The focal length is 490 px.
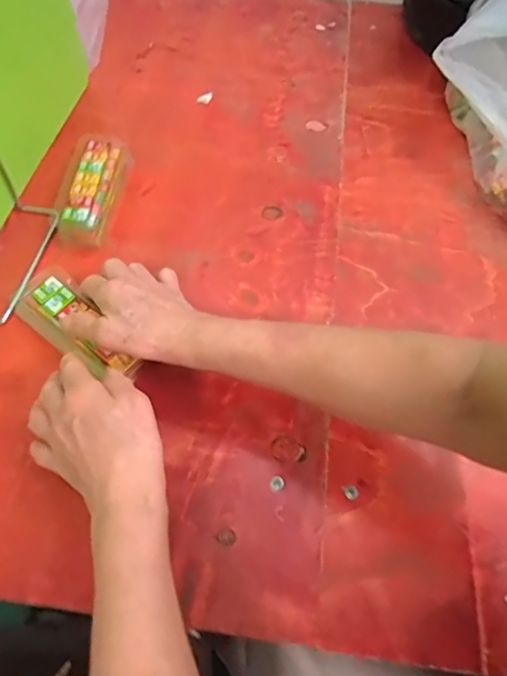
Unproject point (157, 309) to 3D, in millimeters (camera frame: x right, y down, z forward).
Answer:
(-75, -22, 381)

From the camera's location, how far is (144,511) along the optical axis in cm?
28.3

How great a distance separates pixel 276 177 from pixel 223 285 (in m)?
0.168

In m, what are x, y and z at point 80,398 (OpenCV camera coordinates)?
(-0.117, 0.041, 0.330)

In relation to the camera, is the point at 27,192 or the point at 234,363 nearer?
the point at 234,363

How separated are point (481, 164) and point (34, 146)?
516mm

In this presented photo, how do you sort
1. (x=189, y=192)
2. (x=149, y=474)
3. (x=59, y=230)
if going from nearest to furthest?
(x=149, y=474), (x=59, y=230), (x=189, y=192)

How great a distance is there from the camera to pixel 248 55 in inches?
27.29

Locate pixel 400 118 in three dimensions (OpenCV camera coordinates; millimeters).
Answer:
(191, -285, 634)

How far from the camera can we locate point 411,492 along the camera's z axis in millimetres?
384

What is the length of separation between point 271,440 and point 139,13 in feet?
2.264

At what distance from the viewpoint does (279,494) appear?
0.379 m

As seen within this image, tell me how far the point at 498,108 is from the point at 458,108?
122 millimetres

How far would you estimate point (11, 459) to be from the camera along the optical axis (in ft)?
1.257

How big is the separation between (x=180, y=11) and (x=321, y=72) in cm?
24.6

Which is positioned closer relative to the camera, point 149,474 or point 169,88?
point 149,474

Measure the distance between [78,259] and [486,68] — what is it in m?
0.497

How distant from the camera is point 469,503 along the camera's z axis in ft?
1.252

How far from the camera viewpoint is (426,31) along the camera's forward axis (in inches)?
26.38

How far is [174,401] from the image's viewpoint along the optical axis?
419mm

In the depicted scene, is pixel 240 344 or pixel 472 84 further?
pixel 472 84

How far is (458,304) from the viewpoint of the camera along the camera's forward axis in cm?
47.4

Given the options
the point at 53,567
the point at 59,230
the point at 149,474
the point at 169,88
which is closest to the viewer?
the point at 149,474
